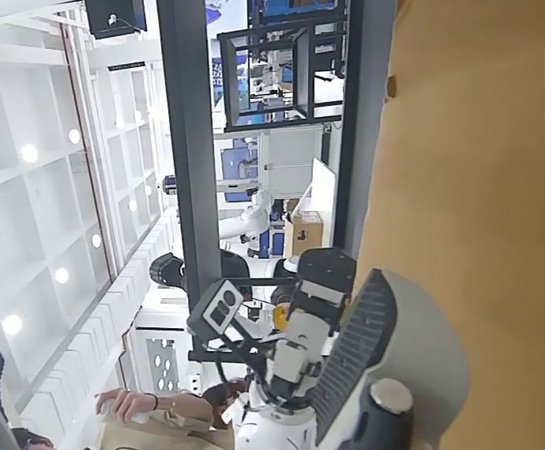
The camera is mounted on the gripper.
the spot at (x=171, y=46) observed depth: 23.8 in.
the spot at (x=181, y=74) observed depth: 24.6 in.
the spot at (x=301, y=370) observed depth: 14.1 in.
the spot at (x=361, y=4) observed depth: 31.3 in.
